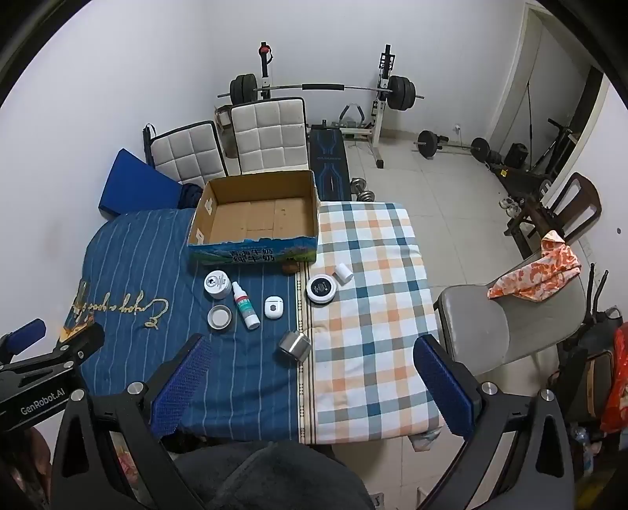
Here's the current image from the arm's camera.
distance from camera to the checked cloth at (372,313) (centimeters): 56.3
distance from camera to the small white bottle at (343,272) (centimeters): 59.5
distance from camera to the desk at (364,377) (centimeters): 48.7
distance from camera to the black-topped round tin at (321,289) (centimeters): 57.9
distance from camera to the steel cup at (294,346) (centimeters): 47.2
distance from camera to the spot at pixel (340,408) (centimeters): 45.0
